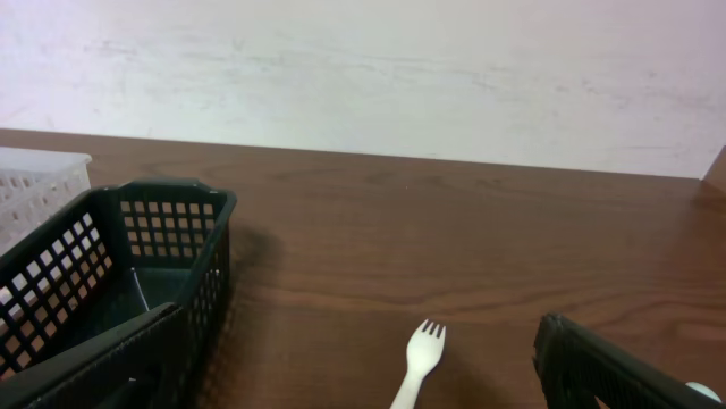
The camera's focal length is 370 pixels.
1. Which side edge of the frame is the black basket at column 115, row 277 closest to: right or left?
left
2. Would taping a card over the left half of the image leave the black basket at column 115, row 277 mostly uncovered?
no
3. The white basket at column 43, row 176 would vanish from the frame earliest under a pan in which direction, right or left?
right
